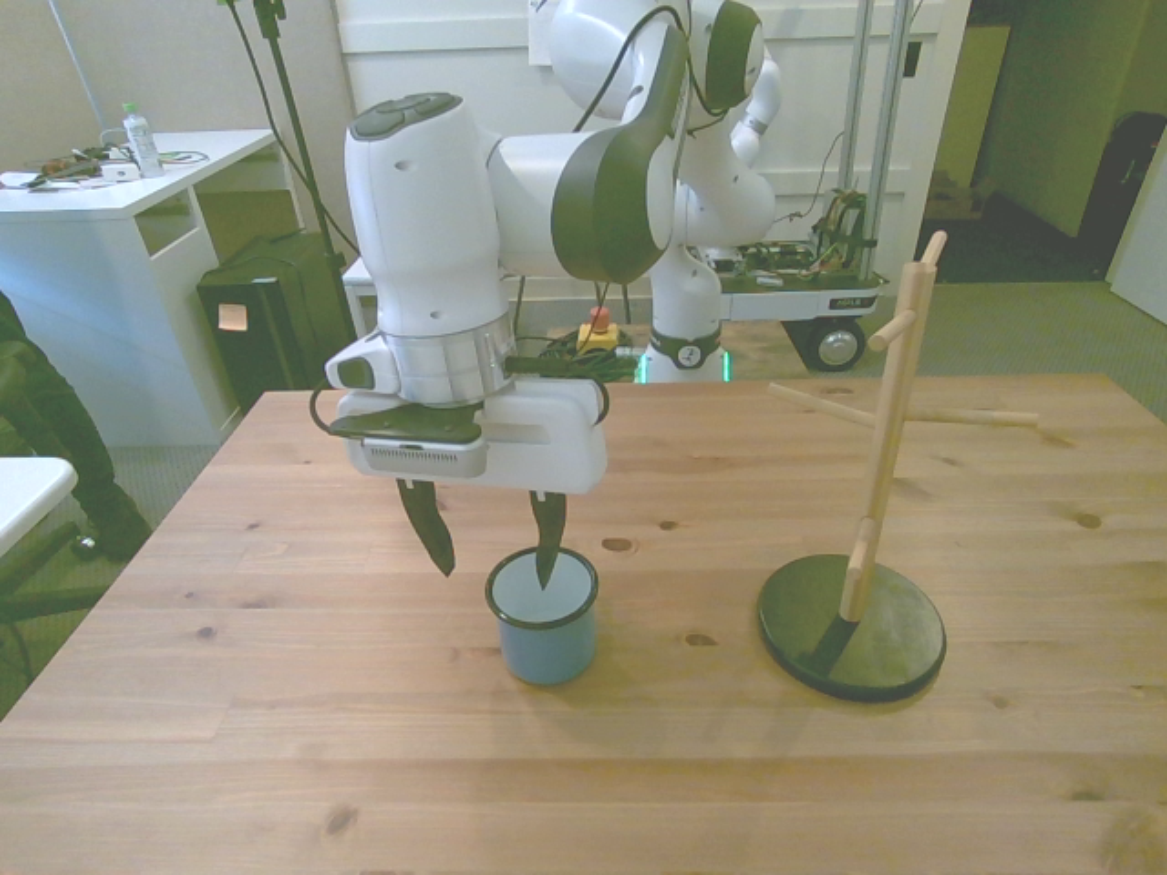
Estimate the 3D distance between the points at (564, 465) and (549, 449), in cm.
1.5
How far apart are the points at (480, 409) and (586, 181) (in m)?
0.162
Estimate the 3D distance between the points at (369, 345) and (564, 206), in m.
0.160
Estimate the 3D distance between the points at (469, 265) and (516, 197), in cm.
6.5
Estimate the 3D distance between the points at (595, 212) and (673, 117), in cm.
13.2
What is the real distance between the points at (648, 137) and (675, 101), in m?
0.085
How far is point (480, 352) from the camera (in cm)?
45.0
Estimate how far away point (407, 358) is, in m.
0.446
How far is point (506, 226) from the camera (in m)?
0.467
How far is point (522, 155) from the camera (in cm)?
45.8
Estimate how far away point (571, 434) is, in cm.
46.8
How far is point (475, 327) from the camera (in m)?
0.446
